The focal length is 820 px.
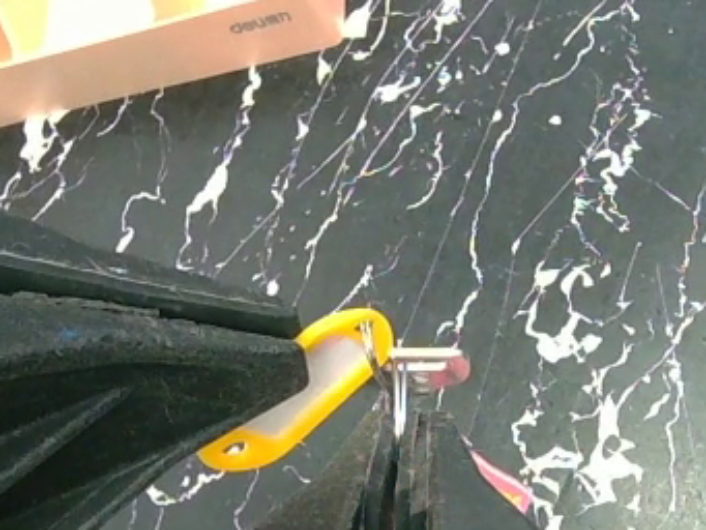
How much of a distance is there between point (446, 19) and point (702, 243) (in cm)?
16.9

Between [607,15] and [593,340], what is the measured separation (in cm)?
15.4

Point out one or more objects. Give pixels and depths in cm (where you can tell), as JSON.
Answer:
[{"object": "key", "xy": [303, 396], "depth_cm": 15.6}, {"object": "pinkish-red strap", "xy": [502, 485]}]

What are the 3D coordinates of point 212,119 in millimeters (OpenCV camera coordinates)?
(-70, -73, 431)

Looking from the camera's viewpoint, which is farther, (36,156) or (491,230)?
(36,156)

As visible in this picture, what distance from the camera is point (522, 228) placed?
13.33 inches

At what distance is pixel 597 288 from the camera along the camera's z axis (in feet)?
1.035

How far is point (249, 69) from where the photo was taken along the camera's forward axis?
435 millimetres

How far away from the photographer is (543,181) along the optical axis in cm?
34.4

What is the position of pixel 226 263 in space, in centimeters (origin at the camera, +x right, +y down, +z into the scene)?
(-5.8, 0.0, 39.0)

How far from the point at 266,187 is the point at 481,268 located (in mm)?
118

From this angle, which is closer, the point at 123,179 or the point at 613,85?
the point at 613,85

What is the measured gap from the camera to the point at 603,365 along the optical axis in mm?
302

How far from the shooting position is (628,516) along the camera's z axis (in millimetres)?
276

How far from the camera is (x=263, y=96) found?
42.3 centimetres

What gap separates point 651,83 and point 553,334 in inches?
4.67

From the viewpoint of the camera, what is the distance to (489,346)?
32.3 centimetres
